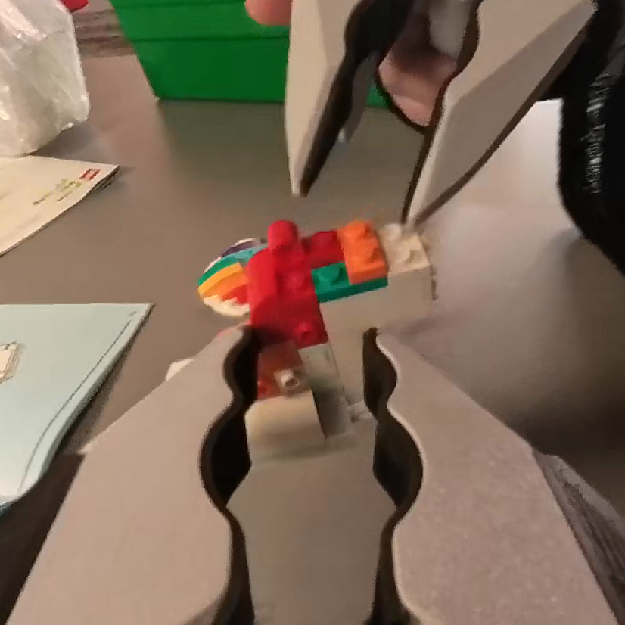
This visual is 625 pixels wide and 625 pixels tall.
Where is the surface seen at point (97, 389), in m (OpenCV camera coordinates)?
(-0.100, 0.039, 0.280)

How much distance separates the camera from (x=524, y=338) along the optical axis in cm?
26.2

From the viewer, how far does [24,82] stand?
49.2 cm

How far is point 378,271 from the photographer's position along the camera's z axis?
0.455 feet

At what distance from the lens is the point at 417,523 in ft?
0.260

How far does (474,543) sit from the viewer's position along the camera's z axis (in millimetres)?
76

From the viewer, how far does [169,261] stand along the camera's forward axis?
362mm

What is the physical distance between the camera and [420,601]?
68mm

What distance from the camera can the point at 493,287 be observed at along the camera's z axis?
0.293m

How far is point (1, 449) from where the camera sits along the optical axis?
252 millimetres
